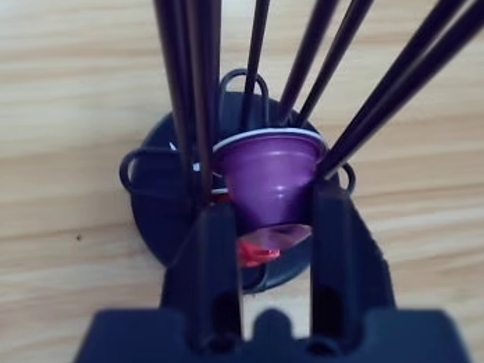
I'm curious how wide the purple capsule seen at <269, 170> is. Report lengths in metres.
about 0.027 metres
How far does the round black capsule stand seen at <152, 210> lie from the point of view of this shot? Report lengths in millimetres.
about 215 millimetres
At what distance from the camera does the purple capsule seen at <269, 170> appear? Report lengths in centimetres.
about 12.1 centimetres
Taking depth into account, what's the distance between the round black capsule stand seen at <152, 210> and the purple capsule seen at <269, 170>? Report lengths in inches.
about 4.4 inches
